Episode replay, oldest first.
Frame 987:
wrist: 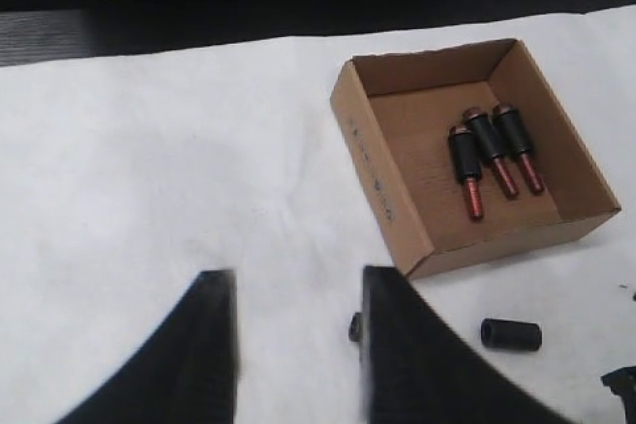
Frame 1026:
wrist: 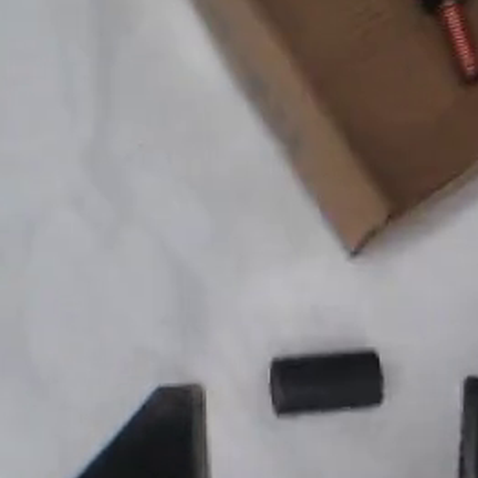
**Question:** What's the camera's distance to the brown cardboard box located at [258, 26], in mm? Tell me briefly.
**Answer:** The camera is 243 millimeters from the brown cardboard box located at [258, 26].

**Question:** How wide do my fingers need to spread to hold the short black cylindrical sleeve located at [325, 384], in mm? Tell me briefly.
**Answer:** 17 millimeters

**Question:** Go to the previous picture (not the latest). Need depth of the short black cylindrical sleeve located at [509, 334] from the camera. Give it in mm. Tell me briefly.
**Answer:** I'd say 414 millimeters.

